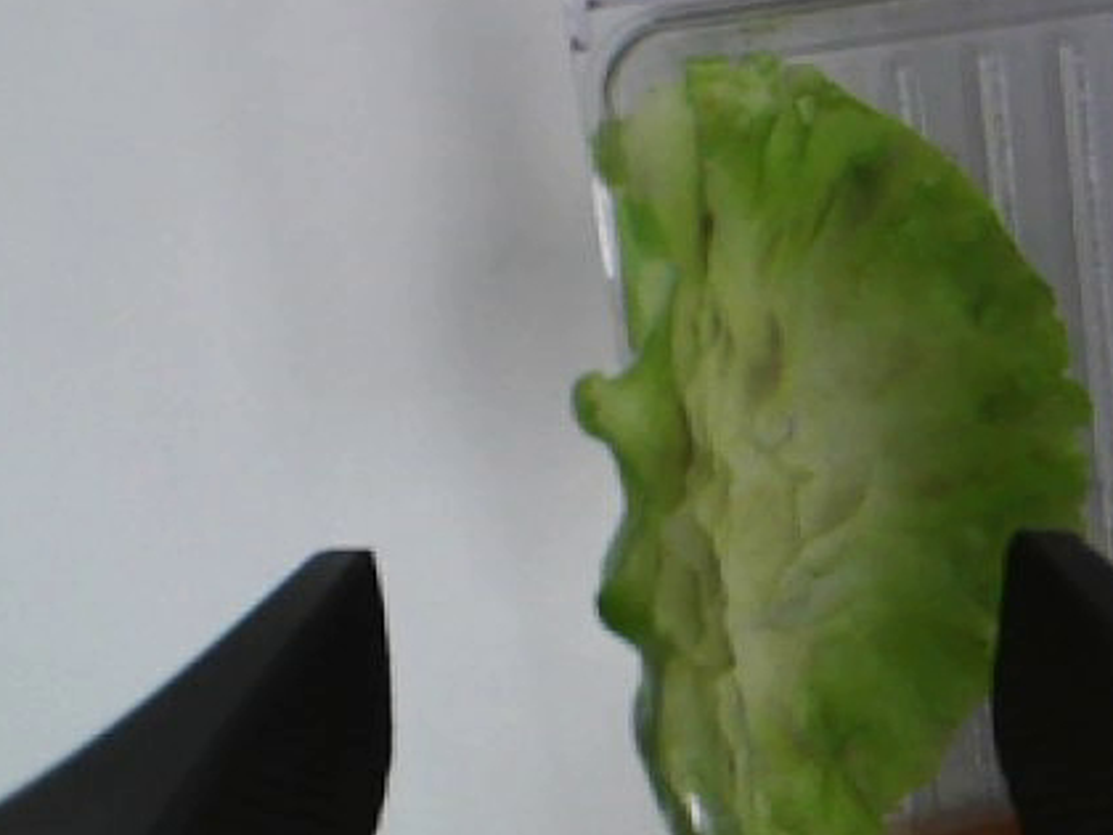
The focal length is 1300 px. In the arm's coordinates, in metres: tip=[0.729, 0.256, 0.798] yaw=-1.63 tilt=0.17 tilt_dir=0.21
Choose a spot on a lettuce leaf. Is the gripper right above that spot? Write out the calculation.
Lettuce leaf: at (841, 412)
Spot straight below the gripper: (680, 633)
Gap right in the image ≈ 0.020 m
Gap up in the image ≈ 0.004 m
Image right, in the arm's axes = (cos(yaw), sin(yaw)) = (cos(-1.63), sin(-1.63)) = (-0.059, -0.998)
Image up, in the arm's axes = (-sin(yaw), cos(yaw)) = (0.998, -0.059)
Move = gap right * image right + gap up * image up = 0.020 * (-0.059, -0.998) + 0.004 * (0.998, -0.059) = (0.003, -0.020) m
Goal = tip + move = (0.729, 0.256) + (0.003, -0.020) = (0.732, 0.236) m
Distance to move = sqrt(0.003^2 + (-0.020)^2) = 0.02022 m
Lined up (within 0.02 m)? 0.02022 >= 0.02, so no
